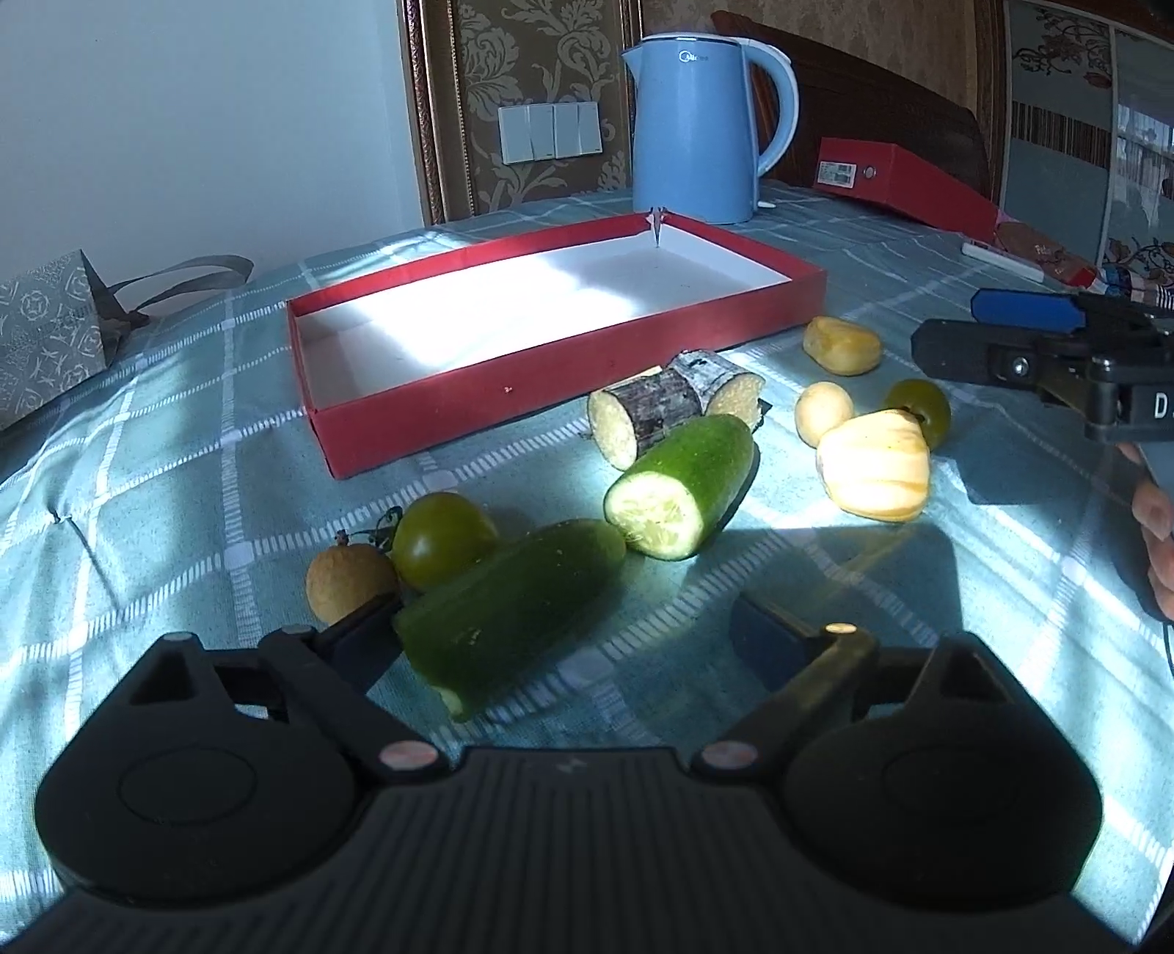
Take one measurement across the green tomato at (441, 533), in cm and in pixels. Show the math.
Actual size: about 3.2 cm
Edge pixels: (393, 564), (481, 509)
Size in the image = sqrt((481 - 393)^2 + (564 - 509)^2) = 104 px
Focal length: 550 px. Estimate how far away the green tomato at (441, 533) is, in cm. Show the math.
Distance = focal length * actual size / size in the image = 550 * 3.2 / 104 = 16.9 cm
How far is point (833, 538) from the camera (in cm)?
18.0
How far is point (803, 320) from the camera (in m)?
0.32
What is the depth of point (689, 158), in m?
0.53
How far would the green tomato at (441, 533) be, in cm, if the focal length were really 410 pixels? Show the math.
Distance = focal length * actual size / size in the image = 410 * 3.2 / 104 = 12.6 cm
